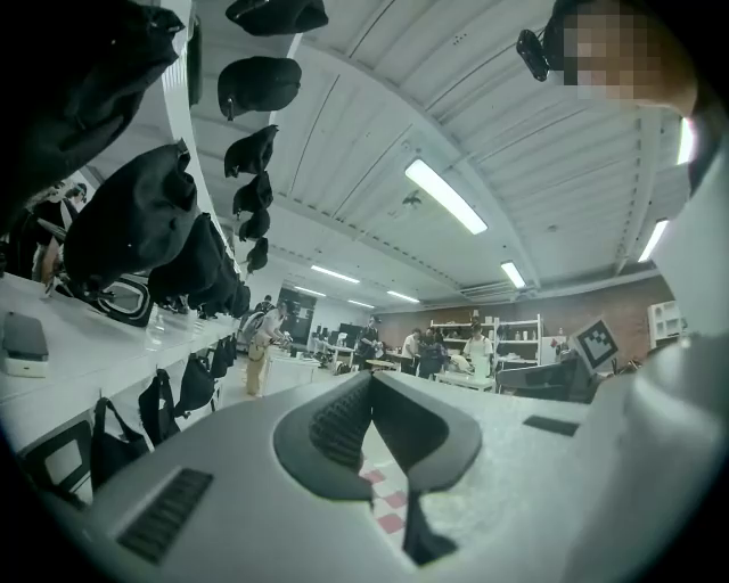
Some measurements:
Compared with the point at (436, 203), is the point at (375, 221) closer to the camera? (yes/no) no
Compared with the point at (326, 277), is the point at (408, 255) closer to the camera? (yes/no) yes
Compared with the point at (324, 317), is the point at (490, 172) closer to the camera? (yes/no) yes
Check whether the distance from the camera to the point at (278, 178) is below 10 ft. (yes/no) yes
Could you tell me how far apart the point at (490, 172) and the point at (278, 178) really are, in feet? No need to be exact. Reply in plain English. approx 8 ft
